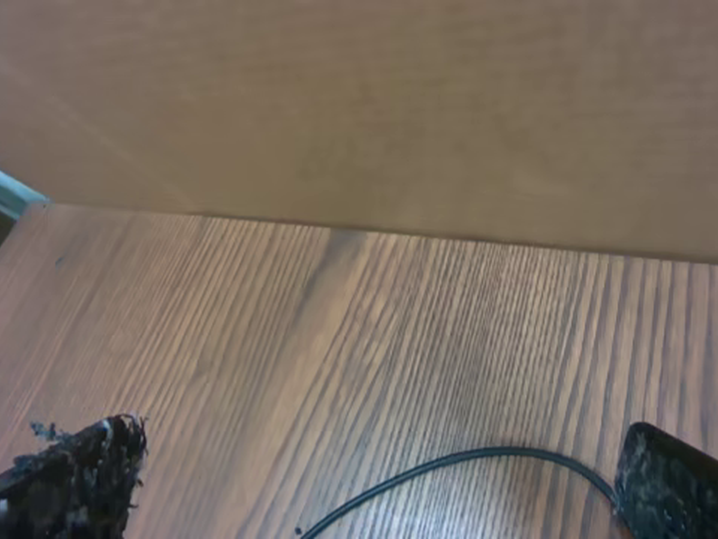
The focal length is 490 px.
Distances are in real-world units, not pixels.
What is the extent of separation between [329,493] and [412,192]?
16.6 centimetres

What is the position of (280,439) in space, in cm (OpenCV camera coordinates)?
(-4.5, 9.9, 28.5)

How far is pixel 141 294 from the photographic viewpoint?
388 mm

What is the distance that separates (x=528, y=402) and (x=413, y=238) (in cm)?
12.1

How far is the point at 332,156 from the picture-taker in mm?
256

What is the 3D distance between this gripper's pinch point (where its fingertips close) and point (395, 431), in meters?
0.173

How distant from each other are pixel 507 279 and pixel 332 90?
5.50 inches

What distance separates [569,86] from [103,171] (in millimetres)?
346

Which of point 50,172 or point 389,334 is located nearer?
point 389,334

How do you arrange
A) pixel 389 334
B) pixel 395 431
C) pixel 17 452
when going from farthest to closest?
pixel 17 452
pixel 389 334
pixel 395 431

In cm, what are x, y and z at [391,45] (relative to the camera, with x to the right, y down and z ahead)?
(1.2, -8.2, 17.6)

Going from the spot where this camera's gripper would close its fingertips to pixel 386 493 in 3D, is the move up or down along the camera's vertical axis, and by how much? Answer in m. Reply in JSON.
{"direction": "down", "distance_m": 0.080}

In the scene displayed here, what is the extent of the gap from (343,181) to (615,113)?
147 mm

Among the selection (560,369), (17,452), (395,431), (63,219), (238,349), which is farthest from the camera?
(63,219)

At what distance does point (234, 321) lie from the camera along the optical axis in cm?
33.8

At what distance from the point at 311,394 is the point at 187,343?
11.0cm

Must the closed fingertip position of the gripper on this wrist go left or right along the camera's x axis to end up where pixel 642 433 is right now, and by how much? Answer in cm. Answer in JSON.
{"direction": "right", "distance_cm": 4.6}

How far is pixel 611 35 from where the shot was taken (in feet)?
0.468

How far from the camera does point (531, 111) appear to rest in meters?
0.182

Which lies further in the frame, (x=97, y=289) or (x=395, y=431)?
(x=97, y=289)

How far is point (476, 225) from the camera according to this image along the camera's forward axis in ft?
0.889

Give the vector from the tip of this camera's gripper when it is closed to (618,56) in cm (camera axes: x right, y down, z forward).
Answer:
(7.7, -10.2, 5.3)

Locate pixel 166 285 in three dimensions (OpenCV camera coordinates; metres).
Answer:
(-0.147, 0.012, 0.381)

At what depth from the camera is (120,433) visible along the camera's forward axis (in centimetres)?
8.9

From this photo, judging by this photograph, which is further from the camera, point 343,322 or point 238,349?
point 238,349

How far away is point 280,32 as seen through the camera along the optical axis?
0.619 ft

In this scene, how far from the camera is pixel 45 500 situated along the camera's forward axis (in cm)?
7.0
